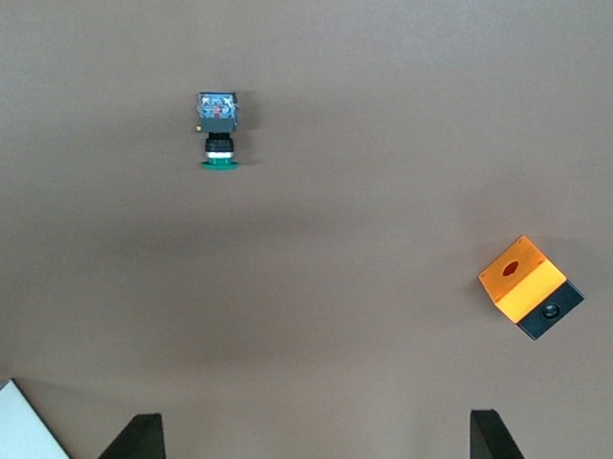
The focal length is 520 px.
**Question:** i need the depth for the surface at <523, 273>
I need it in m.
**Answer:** 0.528 meters

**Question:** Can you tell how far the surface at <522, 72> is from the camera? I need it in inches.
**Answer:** 20.5 inches

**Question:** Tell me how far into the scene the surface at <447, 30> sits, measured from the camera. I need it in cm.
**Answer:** 51.5 centimeters

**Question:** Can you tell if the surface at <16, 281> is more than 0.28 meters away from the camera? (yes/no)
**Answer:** yes

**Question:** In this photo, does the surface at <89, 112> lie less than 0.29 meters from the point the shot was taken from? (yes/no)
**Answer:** no

